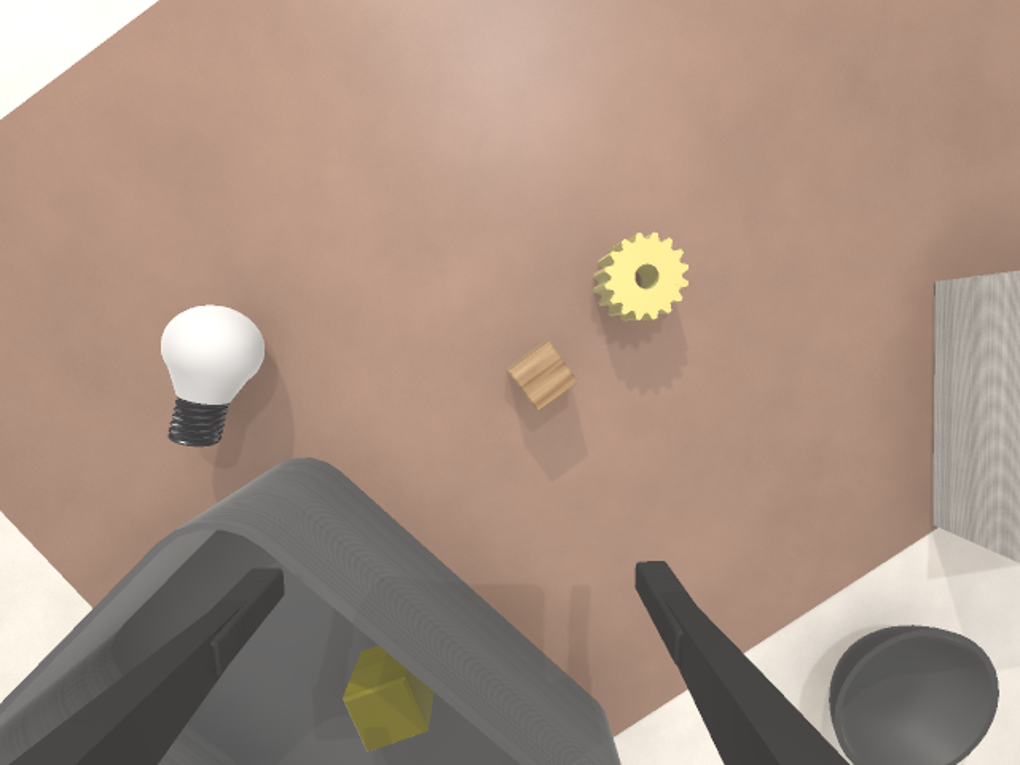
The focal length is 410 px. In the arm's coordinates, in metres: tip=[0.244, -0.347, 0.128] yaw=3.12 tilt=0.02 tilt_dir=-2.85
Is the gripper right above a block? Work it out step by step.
Block: at (542, 375)
Going straight down, the gripper lands at: (472, 479)
Gap right in the image ≈ 0.028 m
Gap up in the image ≈ 0.049 m
Image right, in the arm's axes = (cos(yaw), sin(yaw)) = (cos(3.12), sin(3.12)) = (-1.000, 0.022)
Image up, in the arm's axes = (-sin(yaw), cos(yaw)) = (-0.022, -1.000)
Move = gap right * image right + gap up * image up = 0.028 * (-1.000, 0.022) + 0.049 * (-0.022, -1.000) = (-0.029, -0.048) m
New position = tip + move = (0.244, -0.347) + (-0.029, -0.048) = (0.215, -0.395) m
Length of the move = sqrt((-0.029)^2 + (-0.048)^2) = 0.056 m
Lined up (within 0.02 m)? 0.056 >= 0.02, so no
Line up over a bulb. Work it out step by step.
Bulb: at (207, 368)
Going straight down, the gripper lands at: (472, 479)
Gap right in the image ≈ -0.089 m
Gap up in the image ≈ 0.052 m
Image right, in the arm's axes = (cos(yaw), sin(yaw)) = (cos(3.12), sin(3.12)) = (-1.000, 0.022)
Image up, in the arm's axes = (-sin(yaw), cos(yaw)) = (-0.022, -1.000)
Move = gap right * image right + gap up * image up = -0.089 * (-1.000, 0.022) + 0.052 * (-0.022, -1.000) = (0.088, -0.054) m
New position = tip + move = (0.244, -0.347) + (0.088, -0.054) = (0.332, -0.401) m
Length of the move = sqrt(0.088^2 + (-0.054)^2) = 0.103 m
Lined up already (within 0.02 m)? 0.103 >= 0.02, so no
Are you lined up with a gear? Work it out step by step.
Gear: at (652, 276)
Going straight down, the gripper lands at: (472, 479)
Gap right in the image ≈ 0.072 m
Gap up in the image ≈ 0.087 m
Image right, in the arm's axes = (cos(yaw), sin(yaw)) = (cos(3.12), sin(3.12)) = (-1.000, 0.022)
Image up, in the arm's axes = (-sin(yaw), cos(yaw)) = (-0.022, -1.000)
Move = gap right * image right + gap up * image up = 0.072 * (-1.000, 0.022) + 0.087 * (-0.022, -1.000) = (-0.074, -0.085) m
New position = tip + move = (0.244, -0.347) + (-0.074, -0.085) = (0.170, -0.432) m
Length of the move = sqrt((-0.074)^2 + (-0.085)^2) = 0.113 m
Lined up (within 0.02 m)? 0.113 >= 0.02, so no
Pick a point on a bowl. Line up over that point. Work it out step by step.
Bowl: at (912, 697)
Going straight down, the gripper lands at: (472, 479)
Gap right in the image ≈ 0.217 m
Gap up in the image ≈ -0.115 m
Image right, in the arm's axes = (cos(yaw), sin(yaw)) = (cos(3.12), sin(3.12)) = (-1.000, 0.022)
Image up, in the arm's axes = (-sin(yaw), cos(yaw)) = (-0.022, -1.000)
Move = gap right * image right + gap up * image up = 0.217 * (-1.000, 0.022) + (-0.115) * (-0.022, -1.000) = (-0.214, 0.120) m
New position = tip + move = (0.244, -0.347) + (-0.214, 0.120) = (0.030, -0.227) m
Length of the move = sqrt((-0.214)^2 + 0.120^2) = 0.245 m
Lined up already (within 0.02 m)? 0.245 >= 0.02, so no
